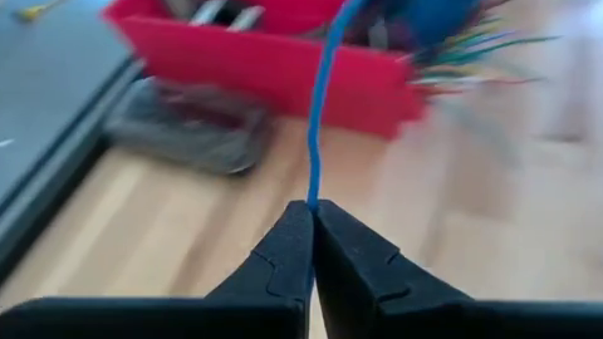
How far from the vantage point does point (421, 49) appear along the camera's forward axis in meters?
0.31

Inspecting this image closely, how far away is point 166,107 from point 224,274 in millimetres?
165

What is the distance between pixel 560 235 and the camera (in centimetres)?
28.0

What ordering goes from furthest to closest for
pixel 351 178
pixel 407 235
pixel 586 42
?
pixel 586 42
pixel 351 178
pixel 407 235

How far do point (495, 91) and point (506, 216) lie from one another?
12.0 cm

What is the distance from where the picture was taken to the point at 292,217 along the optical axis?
9.2 centimetres

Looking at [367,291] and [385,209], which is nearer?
[367,291]

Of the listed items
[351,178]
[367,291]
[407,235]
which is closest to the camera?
[367,291]

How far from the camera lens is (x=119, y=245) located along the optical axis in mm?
324

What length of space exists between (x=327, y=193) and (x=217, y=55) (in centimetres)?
14.4

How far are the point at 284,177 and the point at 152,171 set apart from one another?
0.12 metres

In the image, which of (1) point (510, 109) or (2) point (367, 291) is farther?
(1) point (510, 109)

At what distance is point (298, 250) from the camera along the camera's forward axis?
0.08 m

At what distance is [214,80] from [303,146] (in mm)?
103

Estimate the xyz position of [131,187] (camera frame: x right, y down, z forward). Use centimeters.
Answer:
(-15.4, 1.6, 35.5)

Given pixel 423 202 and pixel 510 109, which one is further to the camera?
pixel 510 109

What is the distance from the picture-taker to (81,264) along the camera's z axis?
0.32 metres

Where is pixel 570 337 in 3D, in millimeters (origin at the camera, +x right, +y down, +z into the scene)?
(22, 14, 36)

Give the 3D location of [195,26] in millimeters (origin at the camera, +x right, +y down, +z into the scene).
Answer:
(-83, -112, 309)

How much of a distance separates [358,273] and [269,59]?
0.26m

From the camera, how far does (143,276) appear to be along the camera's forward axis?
12.09 inches

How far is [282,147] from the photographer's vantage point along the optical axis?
0.35 meters

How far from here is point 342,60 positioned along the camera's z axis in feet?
0.91
